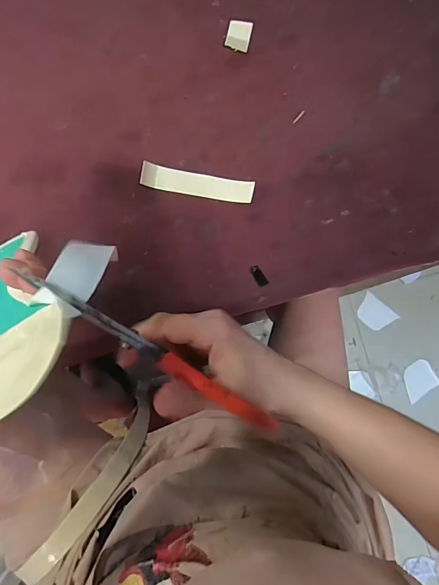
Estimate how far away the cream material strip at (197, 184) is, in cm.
41.6
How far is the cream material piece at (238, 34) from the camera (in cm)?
45.2
